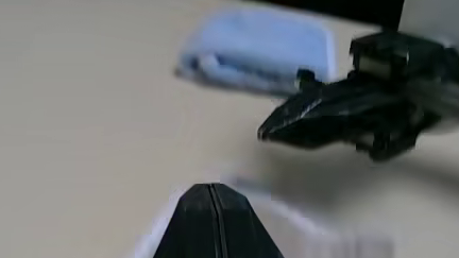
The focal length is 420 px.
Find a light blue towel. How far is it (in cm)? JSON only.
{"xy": [250, 49], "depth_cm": 39.0}
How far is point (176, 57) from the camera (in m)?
0.47
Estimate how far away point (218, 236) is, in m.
0.09
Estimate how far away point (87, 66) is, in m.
0.43
